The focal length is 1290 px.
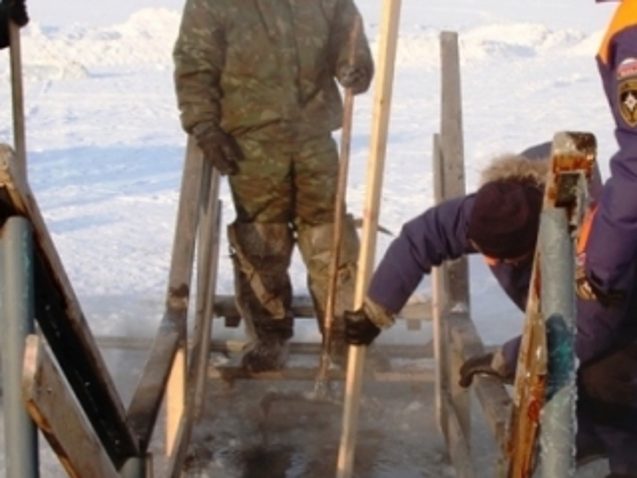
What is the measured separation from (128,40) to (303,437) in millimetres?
15627

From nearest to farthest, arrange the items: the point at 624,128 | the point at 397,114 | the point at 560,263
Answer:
the point at 560,263 → the point at 624,128 → the point at 397,114

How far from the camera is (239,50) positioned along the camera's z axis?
4908 mm

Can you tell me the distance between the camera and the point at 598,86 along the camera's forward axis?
15338 millimetres

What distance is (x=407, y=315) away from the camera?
4.90m

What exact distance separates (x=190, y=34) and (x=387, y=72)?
150 centimetres

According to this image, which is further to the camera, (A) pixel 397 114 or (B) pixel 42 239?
(A) pixel 397 114

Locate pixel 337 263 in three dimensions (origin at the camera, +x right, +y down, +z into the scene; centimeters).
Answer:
(7, 9, 468)

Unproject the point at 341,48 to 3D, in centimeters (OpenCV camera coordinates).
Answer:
(9, -74, 501)

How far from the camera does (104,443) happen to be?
3305 millimetres

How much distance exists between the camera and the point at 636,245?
314 centimetres

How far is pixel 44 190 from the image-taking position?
9037 mm

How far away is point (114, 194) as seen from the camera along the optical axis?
29.2 ft

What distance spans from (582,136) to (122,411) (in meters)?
1.46

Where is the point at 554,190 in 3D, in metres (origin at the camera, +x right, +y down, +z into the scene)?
(0.45, -0.09, 2.42)

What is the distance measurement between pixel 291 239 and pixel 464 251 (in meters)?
1.57

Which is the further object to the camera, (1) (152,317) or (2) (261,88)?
(1) (152,317)

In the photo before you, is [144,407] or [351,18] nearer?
[144,407]

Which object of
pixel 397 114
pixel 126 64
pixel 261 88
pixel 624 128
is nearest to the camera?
pixel 624 128

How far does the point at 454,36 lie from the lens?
505 centimetres

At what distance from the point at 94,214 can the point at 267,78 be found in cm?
354

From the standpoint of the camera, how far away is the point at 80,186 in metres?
9.17

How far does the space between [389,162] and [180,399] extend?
239 inches
